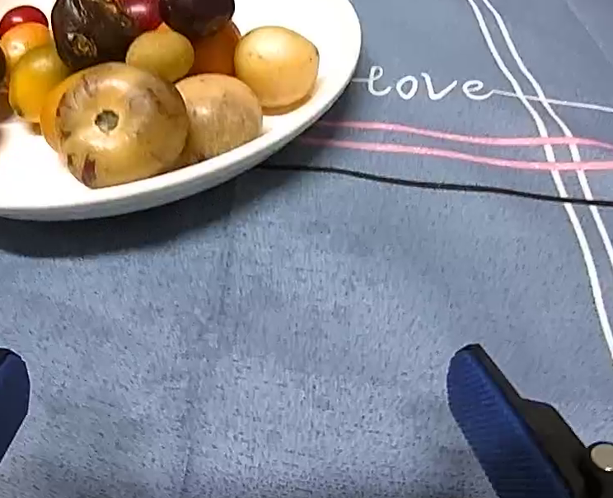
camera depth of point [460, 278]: 176mm
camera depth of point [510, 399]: 90mm
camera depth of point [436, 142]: 219mm
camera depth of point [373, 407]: 146mm
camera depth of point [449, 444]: 140mm
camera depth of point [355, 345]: 159mm
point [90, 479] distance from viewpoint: 125mm
